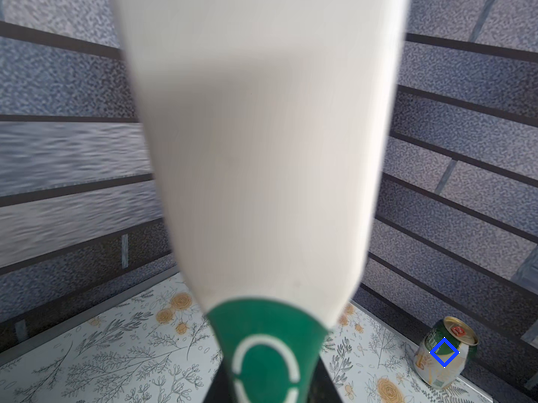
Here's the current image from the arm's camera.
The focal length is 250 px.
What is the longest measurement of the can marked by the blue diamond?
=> 5.0 inches
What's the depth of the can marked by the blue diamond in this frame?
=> 17.1 inches
